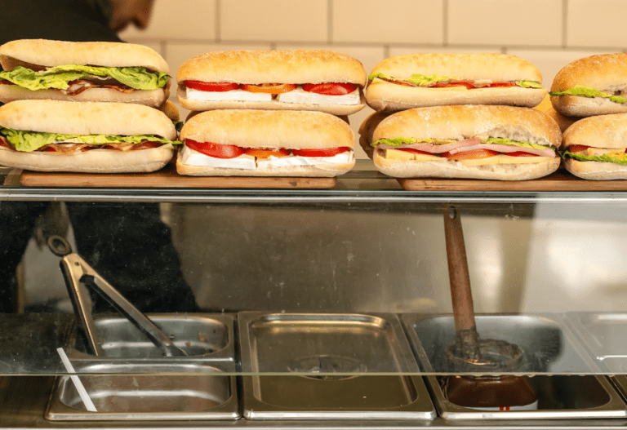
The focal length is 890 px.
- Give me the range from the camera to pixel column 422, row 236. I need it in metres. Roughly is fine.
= 0.90
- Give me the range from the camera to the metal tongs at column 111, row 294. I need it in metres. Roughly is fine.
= 0.89
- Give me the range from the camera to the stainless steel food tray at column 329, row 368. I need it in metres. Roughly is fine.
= 0.88
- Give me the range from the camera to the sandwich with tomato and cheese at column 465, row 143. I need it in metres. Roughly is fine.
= 0.90
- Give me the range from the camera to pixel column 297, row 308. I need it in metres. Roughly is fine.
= 0.89
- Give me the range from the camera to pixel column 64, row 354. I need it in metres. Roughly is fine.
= 0.88
